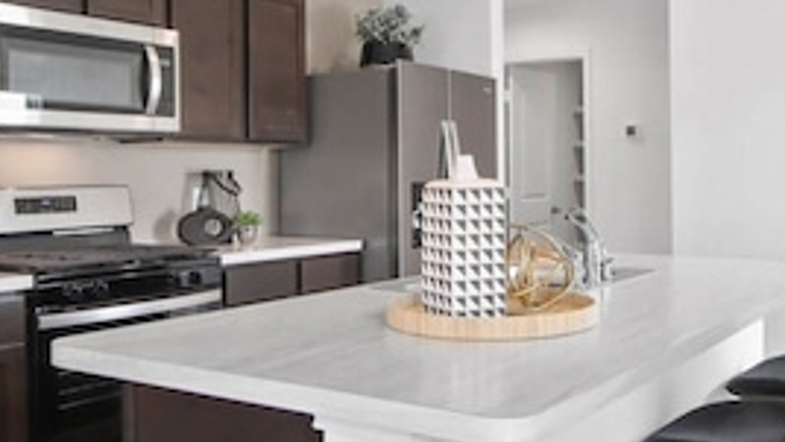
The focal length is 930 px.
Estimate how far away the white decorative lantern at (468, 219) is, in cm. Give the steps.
Edge pixels: (456, 124), (451, 318)
Actual size: about 34.1 cm
Size in the image = sqrt((456 - 451)^2 + (318 - 124)^2) = 194 px
Distance from the camera = focal length * actual size / size in the image = 930 * 34.1 / 194 = 163.5 cm
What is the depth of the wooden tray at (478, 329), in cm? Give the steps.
Edge pixels: (384, 320), (598, 317)
Actual size: about 37.2 cm
Size in the image = sqrt((598 - 384)^2 + (320 - 317)^2) = 214 px
Distance from the camera = focal length * actual size / size in the image = 930 * 37.2 / 214 = 161.7 cm
